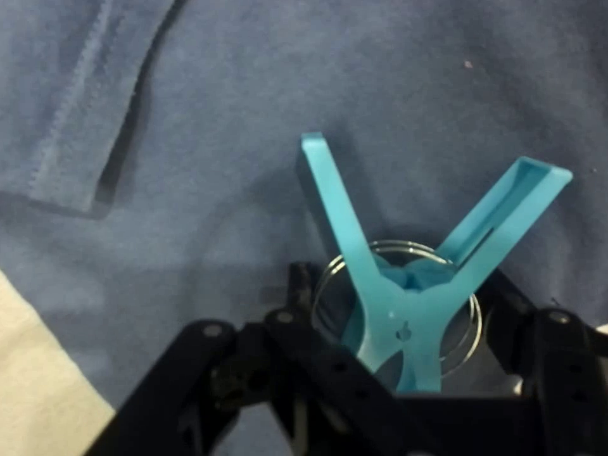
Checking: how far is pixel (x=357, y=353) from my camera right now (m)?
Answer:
0.147 m
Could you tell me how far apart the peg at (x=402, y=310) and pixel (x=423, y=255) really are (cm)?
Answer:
2.4 cm
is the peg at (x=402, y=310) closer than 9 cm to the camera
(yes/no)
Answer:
No
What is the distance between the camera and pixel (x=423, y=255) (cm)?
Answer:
15.8 cm
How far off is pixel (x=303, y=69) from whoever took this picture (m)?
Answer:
0.142 m
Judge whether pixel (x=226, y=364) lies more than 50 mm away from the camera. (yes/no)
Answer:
Yes
